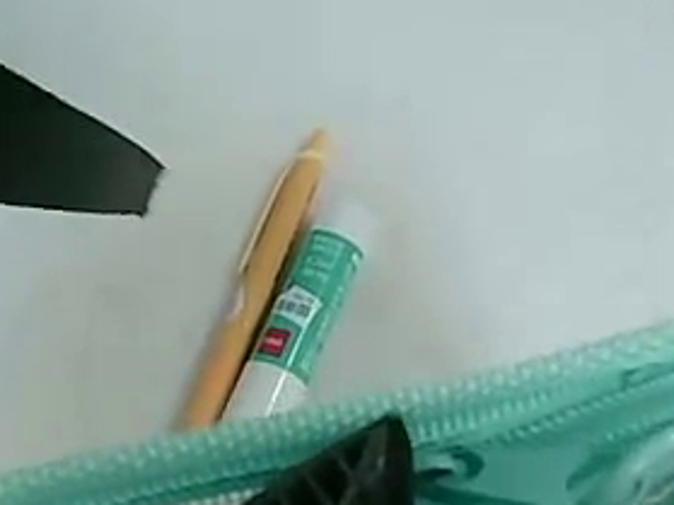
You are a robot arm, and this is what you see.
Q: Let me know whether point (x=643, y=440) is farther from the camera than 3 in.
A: Yes.
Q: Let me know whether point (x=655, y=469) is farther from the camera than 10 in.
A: No.
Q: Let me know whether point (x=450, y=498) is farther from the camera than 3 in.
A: Yes.
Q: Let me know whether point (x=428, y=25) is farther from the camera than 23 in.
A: No.
